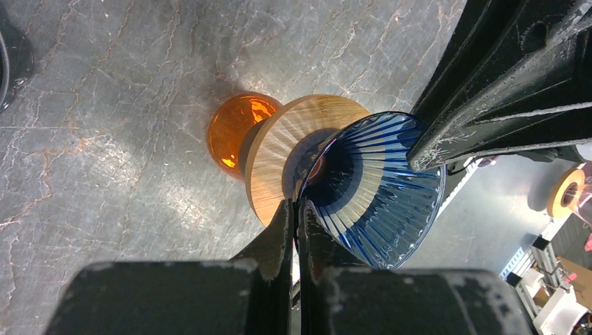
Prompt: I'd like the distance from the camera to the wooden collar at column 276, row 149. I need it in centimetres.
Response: ~17.3 cm

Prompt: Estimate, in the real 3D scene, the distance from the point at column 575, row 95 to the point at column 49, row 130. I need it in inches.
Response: ~12.8 in

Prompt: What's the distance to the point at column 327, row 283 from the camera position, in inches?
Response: ~1.5 in

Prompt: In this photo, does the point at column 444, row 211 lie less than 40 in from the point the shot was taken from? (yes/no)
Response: Yes

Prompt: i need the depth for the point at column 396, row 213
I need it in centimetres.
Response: ~18.4 cm

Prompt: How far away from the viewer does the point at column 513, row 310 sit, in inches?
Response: ~1.2 in

